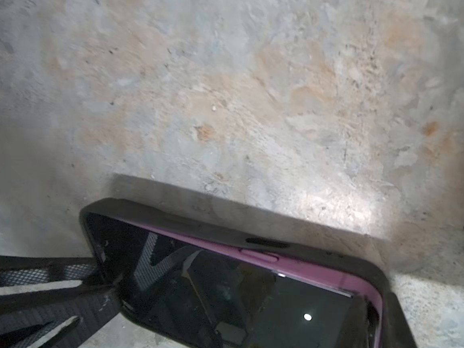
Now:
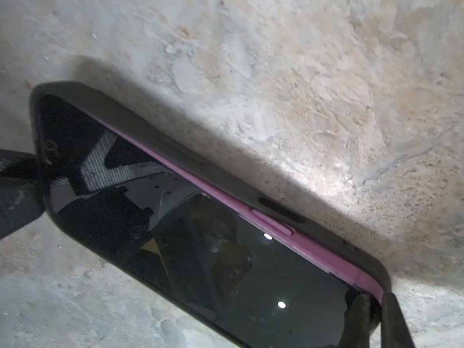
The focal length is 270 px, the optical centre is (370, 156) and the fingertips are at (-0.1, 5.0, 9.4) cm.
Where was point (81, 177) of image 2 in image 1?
[136, 279]
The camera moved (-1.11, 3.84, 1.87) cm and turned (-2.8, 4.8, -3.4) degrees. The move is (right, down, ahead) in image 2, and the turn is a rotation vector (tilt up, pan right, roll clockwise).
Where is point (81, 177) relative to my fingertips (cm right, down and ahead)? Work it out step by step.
Match in image 1: (136, 279)
Lens distortion: small, but non-square pixels can throw off triangulation
Estimated depth: about 10.8 cm
Right of the camera: about -11.5 cm
Down from the camera: about 0.7 cm
Offset = (right, down, depth) - fingertips = (-11.5, 0.7, 10.8) - (-0.1, 5.0, 9.4) = (-11.4, -4.3, 1.4) cm
Would closing now pinch that exact spot? no
